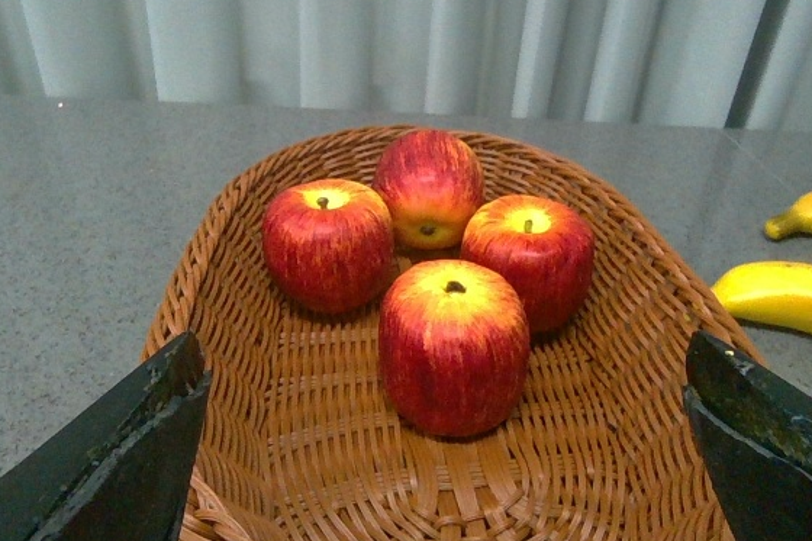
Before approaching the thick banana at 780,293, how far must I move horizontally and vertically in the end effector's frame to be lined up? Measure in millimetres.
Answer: right 221 millimeters; down 133 millimeters
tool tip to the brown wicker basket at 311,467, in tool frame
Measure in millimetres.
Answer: left 38 millimeters; down 139 millimeters; forward 78 millimeters
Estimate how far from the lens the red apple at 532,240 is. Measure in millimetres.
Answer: about 282 millimeters
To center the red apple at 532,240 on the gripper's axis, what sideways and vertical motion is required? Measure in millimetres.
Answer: right 64 millimeters; down 80 millimeters
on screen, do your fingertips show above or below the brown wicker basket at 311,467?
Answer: above
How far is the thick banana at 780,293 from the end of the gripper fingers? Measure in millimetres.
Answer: about 318 millimeters
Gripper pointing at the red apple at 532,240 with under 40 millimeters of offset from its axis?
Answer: no
